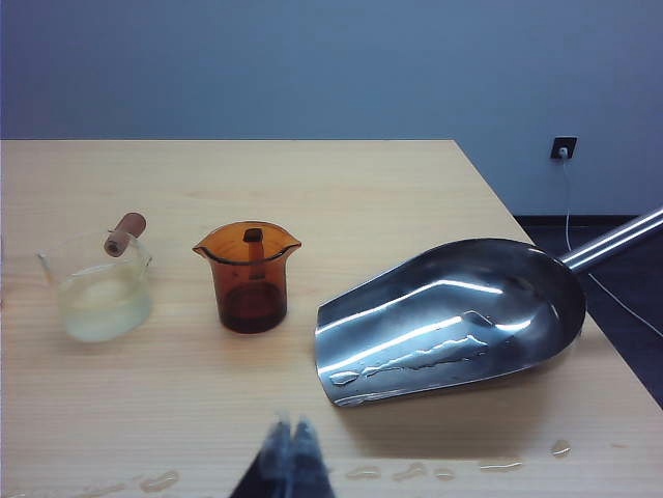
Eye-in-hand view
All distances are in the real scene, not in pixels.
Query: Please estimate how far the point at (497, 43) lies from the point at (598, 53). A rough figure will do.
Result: Roughly 0.4 meters.
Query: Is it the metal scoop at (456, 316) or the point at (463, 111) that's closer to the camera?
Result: The metal scoop at (456, 316).
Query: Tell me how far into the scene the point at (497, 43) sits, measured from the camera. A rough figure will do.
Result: Roughly 1.6 meters.
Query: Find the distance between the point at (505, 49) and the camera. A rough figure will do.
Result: Roughly 1.6 meters.
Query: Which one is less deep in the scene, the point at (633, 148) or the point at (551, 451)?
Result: The point at (551, 451).
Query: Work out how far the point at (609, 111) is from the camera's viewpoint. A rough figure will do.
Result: Roughly 1.8 meters.
